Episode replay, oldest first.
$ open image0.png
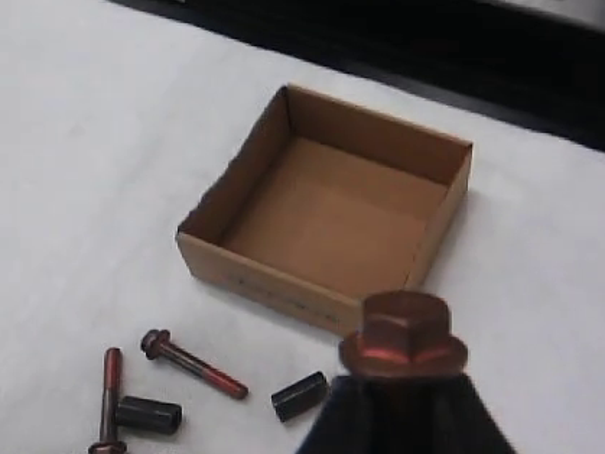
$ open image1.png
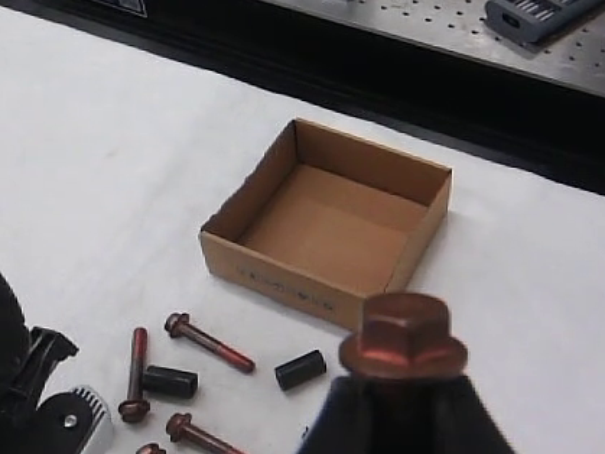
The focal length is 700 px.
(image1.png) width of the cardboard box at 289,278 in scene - 16.1 centimeters
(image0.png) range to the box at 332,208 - 52.9 centimeters
